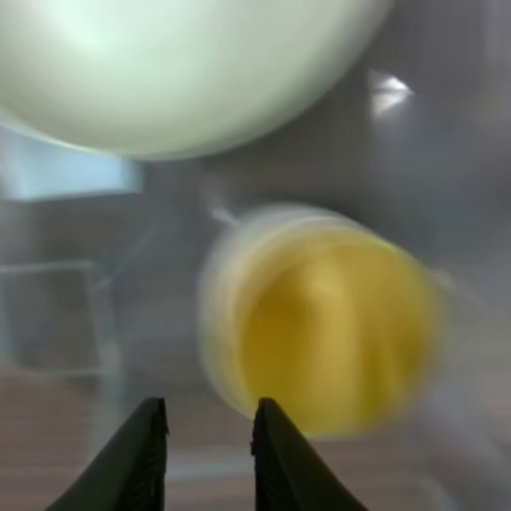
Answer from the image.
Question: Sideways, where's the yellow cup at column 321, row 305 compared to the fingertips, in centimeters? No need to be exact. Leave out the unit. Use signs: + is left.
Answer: -4

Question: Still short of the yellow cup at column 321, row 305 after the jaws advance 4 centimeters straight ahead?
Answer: Yes

